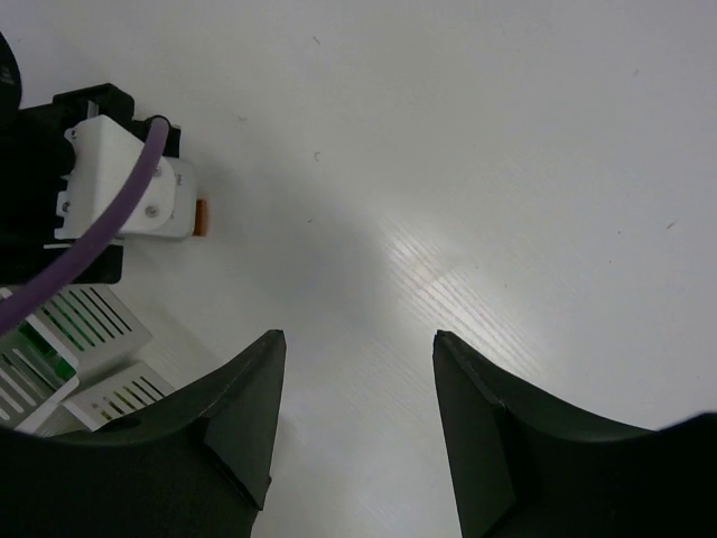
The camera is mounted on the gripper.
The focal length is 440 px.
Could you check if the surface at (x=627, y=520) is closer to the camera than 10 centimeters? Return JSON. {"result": true}
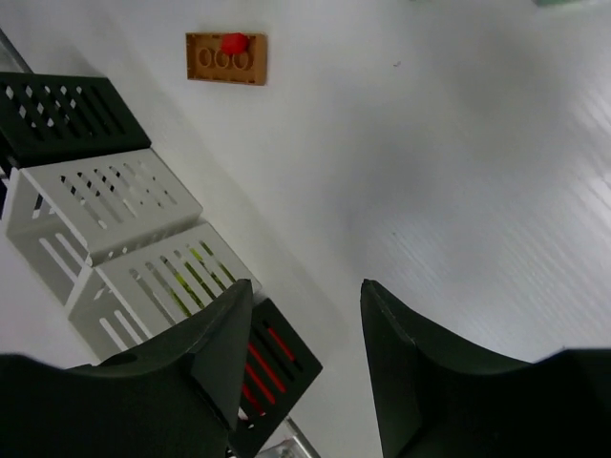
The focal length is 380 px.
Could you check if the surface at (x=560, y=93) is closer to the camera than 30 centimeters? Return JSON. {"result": true}
